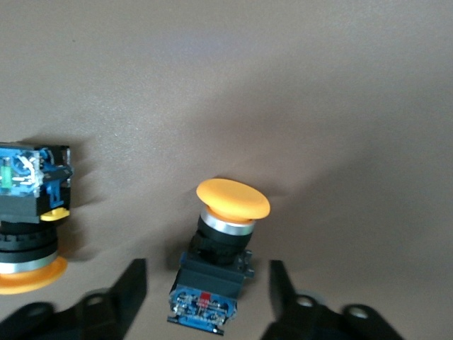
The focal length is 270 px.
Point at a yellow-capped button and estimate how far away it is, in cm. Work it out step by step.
Position in the image: (235, 201)
Opposite edges: (196, 189), (268, 213)
Apparent size = √((268 − 196)² + (213 − 189)²) = 76 px
Real size ≈ 3.8 cm
Distance from the camera = focal length × real size ÷ apparent size = 270 × 3.8 ÷ 76 = 13.5 cm
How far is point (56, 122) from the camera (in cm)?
15.6
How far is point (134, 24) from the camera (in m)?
0.146
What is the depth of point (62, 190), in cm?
15.2
